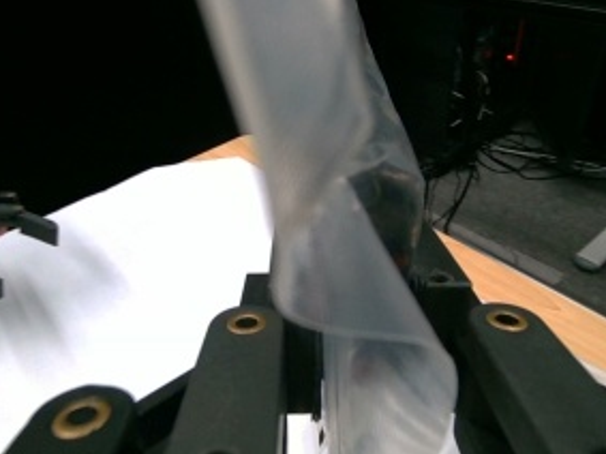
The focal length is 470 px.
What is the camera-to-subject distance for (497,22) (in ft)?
5.824

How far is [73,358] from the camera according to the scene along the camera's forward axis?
1.407 ft

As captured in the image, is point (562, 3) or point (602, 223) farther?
point (602, 223)

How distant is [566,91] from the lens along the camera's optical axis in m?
1.543

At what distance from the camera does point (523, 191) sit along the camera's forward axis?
1.675 metres

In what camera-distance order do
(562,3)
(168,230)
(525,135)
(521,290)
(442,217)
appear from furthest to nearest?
(525,135) → (442,217) → (562,3) → (168,230) → (521,290)

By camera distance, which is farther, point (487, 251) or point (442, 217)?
point (442, 217)

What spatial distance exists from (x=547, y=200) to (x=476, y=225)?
30.5 cm

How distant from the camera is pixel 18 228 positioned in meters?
0.442

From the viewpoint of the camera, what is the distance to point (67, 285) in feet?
1.654

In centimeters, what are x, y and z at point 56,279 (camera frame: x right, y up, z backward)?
(-27.0, -5.7, -51.3)

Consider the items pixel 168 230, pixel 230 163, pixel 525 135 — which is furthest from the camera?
pixel 525 135

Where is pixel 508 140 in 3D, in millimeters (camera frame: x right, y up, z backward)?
(878, 371, -1962)

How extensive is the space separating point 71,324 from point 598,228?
1571mm

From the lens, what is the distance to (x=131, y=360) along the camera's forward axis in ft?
1.386

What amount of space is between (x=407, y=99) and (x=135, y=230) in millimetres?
1327

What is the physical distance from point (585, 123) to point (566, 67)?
8.53 inches

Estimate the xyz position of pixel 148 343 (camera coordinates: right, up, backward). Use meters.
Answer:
(-0.143, -0.108, -0.437)

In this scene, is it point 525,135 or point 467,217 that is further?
point 525,135

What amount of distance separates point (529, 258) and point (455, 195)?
37.7 centimetres

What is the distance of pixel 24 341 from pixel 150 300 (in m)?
0.120

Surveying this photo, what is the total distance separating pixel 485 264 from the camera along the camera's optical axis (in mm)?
495

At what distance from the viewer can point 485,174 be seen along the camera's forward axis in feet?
5.860
